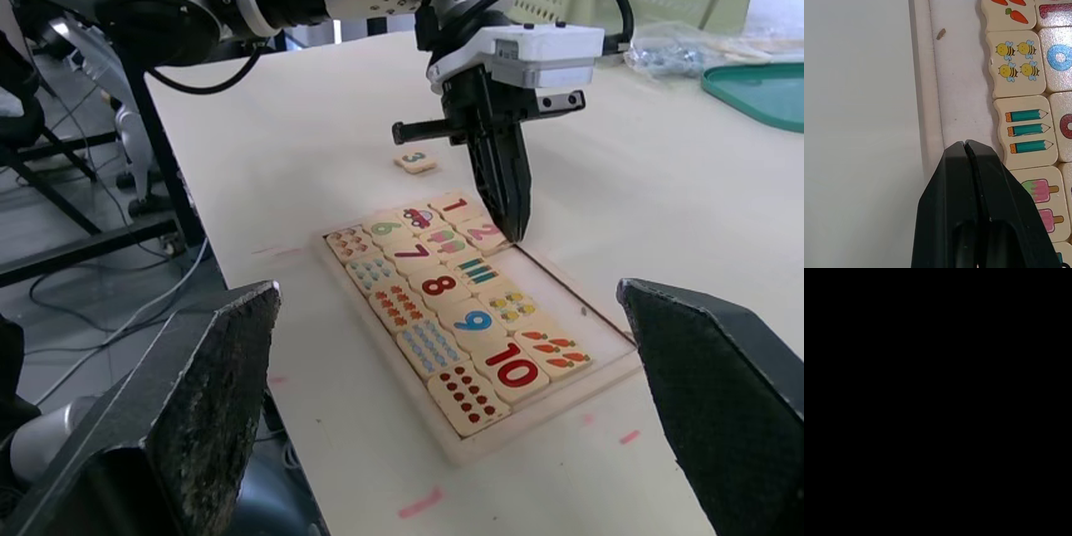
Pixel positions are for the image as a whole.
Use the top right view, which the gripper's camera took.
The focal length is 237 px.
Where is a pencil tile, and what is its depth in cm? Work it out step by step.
Position in the image: (1027, 129)
Endpoints: (1021, 97), (1031, 167)
Apparent size = sqrt((1031 - 1021)^2 + (167 - 97)^2) = 71 px
Real size ≈ 3.5 cm
Distance = focal length * real size / apparent size = 237 * 3.5 / 71 = 11.7 cm
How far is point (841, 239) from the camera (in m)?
0.109
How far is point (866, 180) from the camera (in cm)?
11.3
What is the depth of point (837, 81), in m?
0.120
